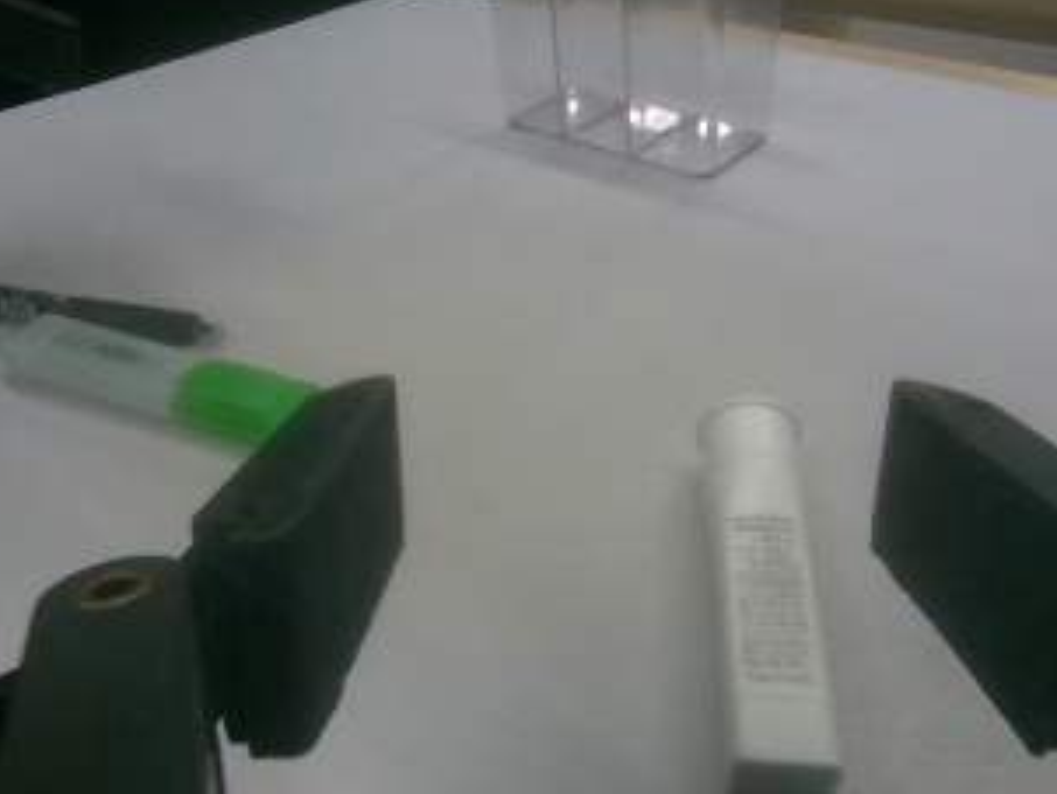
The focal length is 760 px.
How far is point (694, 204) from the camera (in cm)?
32.5
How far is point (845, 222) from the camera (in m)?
0.308
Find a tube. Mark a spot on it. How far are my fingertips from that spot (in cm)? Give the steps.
Where the fingertips would meet: pixel (629, 433), depth ~ 11.2 cm
Tube: pixel (771, 599), depth ~ 15.3 cm
Forward = object depth - fingertip depth = 15.3 - 11.2 = 4.1 cm
Right of the fingertips ~ 3.2 cm
Down from the fingertips ~ 3.7 cm
Straight-line distance = sqrt(forward**2 + right**2 + down**2) = sqrt(4.1**2 + 3.2**2 + 3.7**2) = 6.4 cm
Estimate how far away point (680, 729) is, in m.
0.157
